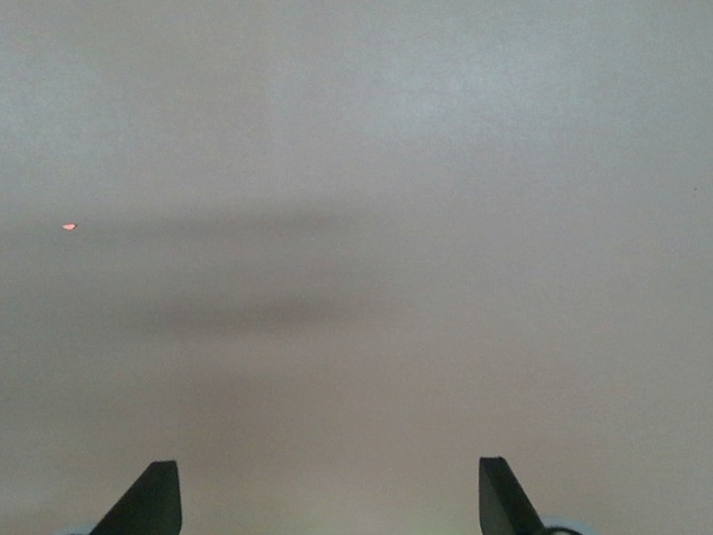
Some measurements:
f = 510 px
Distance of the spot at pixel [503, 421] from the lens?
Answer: It's about 25.2 inches away.
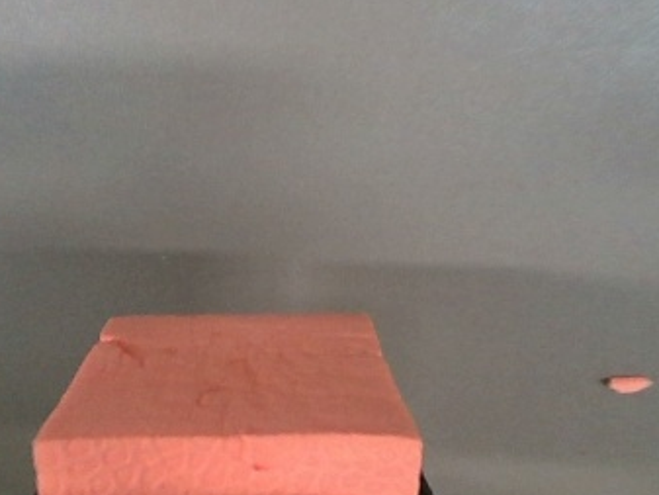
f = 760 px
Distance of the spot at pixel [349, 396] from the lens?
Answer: It's about 5.5 inches away.
